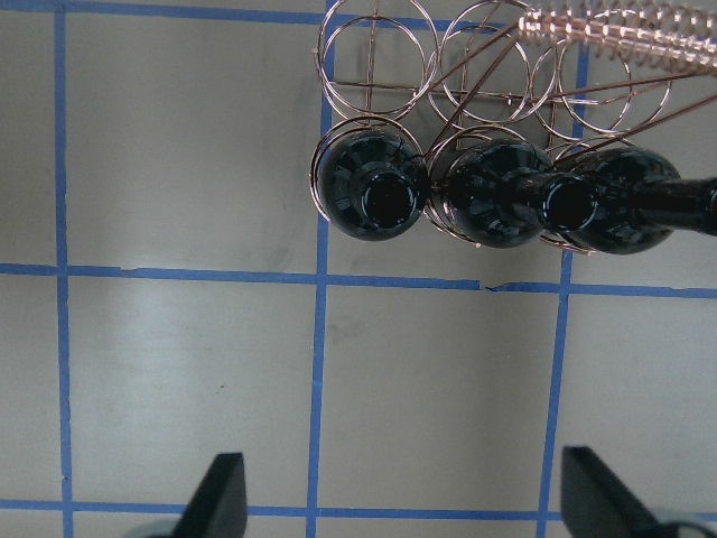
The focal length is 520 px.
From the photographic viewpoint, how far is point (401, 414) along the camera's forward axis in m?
0.515

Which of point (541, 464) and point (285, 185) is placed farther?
point (541, 464)

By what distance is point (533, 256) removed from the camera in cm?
49.9

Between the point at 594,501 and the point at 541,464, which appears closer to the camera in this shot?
the point at 594,501

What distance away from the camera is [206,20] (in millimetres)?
463

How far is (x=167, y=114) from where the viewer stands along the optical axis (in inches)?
18.59

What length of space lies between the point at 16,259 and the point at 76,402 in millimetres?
148

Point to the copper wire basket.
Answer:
(610, 36)

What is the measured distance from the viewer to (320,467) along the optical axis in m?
0.519

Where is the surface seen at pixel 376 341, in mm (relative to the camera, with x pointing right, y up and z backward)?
(11, -74, -505)

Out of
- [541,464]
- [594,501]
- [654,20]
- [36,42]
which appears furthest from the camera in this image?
[541,464]

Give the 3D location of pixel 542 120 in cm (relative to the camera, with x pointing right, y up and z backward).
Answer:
(16.3, 13.4, -47.7)

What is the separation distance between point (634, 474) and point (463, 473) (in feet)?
0.585

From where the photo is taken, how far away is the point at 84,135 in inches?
18.59

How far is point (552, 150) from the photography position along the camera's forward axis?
48.4 centimetres

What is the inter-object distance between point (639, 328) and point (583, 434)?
0.120 meters

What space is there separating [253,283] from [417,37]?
27.2 centimetres

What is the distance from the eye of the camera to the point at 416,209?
0.240 m

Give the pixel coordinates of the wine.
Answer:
(387, 195)
